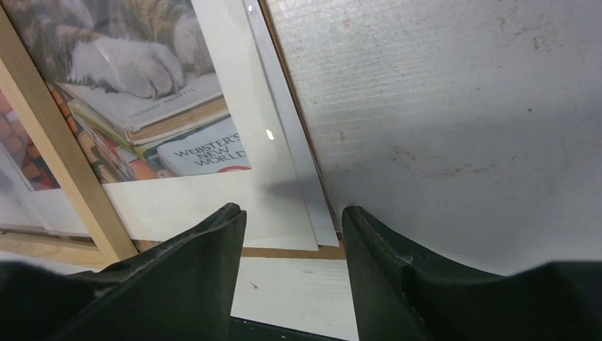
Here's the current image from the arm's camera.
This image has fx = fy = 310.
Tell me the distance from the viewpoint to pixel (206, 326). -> 9.0 cm
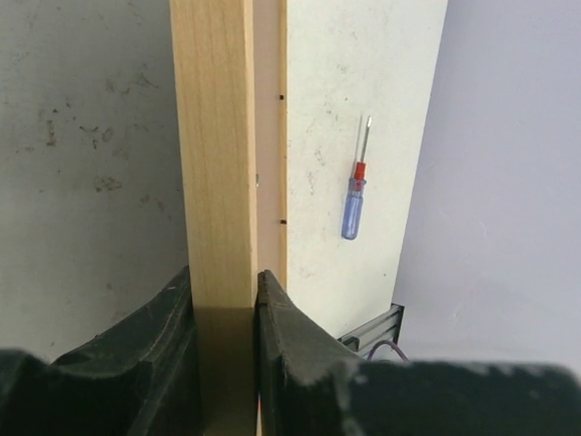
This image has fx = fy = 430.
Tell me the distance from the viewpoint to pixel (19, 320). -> 24.5 cm
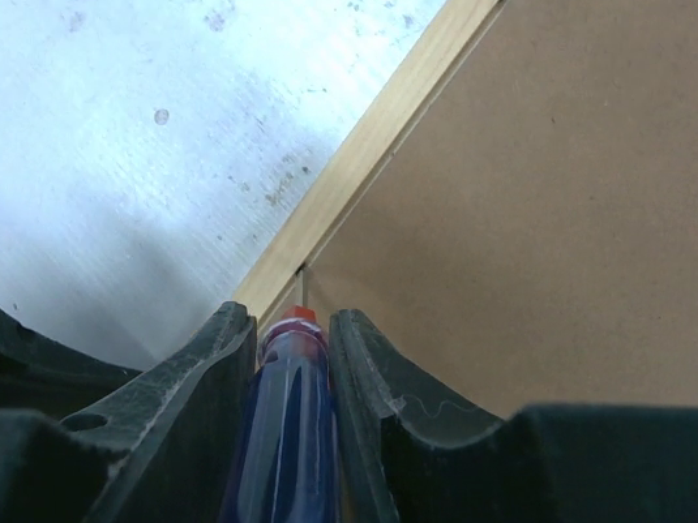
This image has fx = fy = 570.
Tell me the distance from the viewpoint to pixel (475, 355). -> 23.6 cm
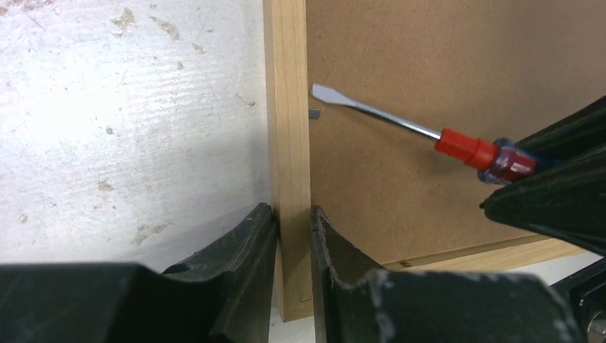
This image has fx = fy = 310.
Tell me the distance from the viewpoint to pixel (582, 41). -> 20.3 cm
